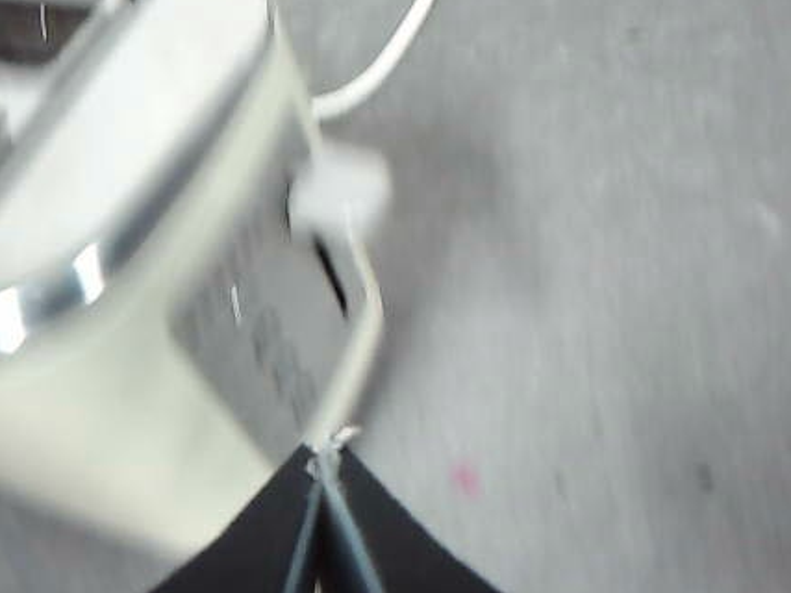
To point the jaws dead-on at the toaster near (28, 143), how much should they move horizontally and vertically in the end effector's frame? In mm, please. The in-plane displacement from the gripper axis to the toaster near (28, 143) amounts to 83 millimetres to the left and 30 millimetres up.
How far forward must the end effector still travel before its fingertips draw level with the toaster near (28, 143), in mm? Ignoring sideways offset, the toaster near (28, 143) is ahead of the fingertips along the gripper's axis by 113 millimetres.
